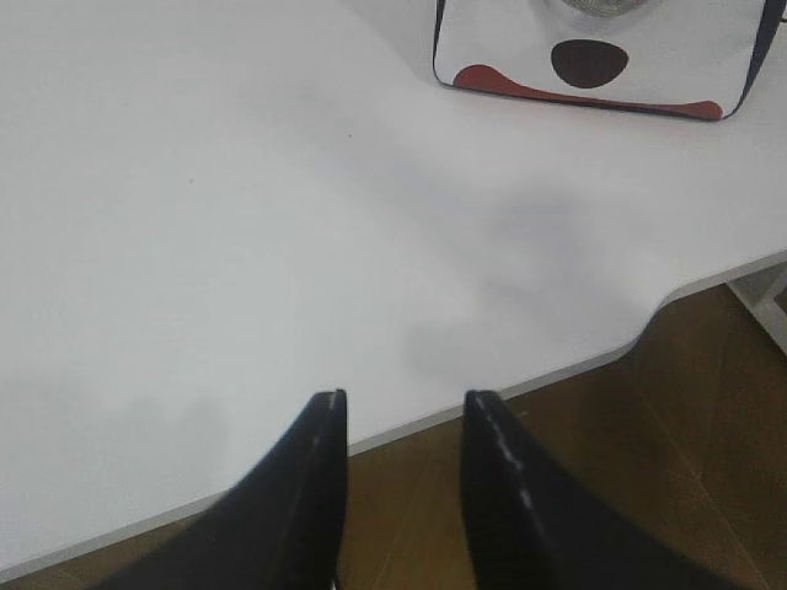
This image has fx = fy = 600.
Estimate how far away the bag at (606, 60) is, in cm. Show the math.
Physical size ≈ 23.5 cm
Edge pixels: (433, 60), (763, 60)
Apparent size = 763 - 433 = 330 px
Distance from the camera = focal length * physical size / apparent size = 600 * 23.5 / 330 = 42.7 cm
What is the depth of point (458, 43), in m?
0.472
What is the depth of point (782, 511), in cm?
98.4
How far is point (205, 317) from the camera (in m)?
0.391
